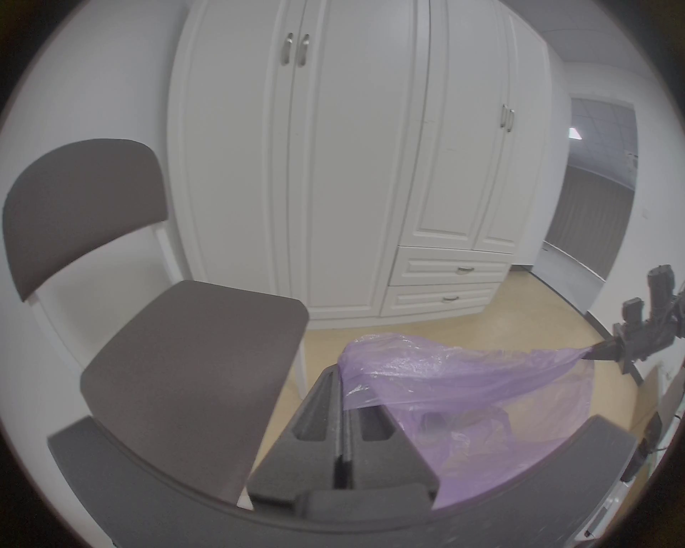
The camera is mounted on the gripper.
[request] What's the distance to the surface at <310, 345> from the camera position in cm?
[reply] Depth: 78.2 centimeters.
[request] Depth reading at the surface at <467, 304> in cm?
[reply] 95.9 centimeters.
[request] What's the depth to the surface at <287, 143> in cm?
[reply] It's roughly 44.3 centimeters from the lens.
[request] Less than 28 centimeters between the lens and the surface at <323, 108>?
[reply] no
[request] Which is closer to where the photo was taken from, the surface at <484, 177> or the surface at <239, 389>?
[reply] The nearer one is the surface at <239, 389>.
[request] So how far away from us is the surface at <306, 247> in this picture in cm?
[reply] The camera is 62.4 centimeters from the surface at <306, 247>.
[request] Estimate the true distance between the surface at <484, 177> and the surface at <239, 389>. Give it in cm.
[reply] Estimated: 95.7 centimeters.
[request] What's the distance between the surface at <467, 304> and the surface at <306, 247> in cm?
[reply] Around 96.5 centimeters.
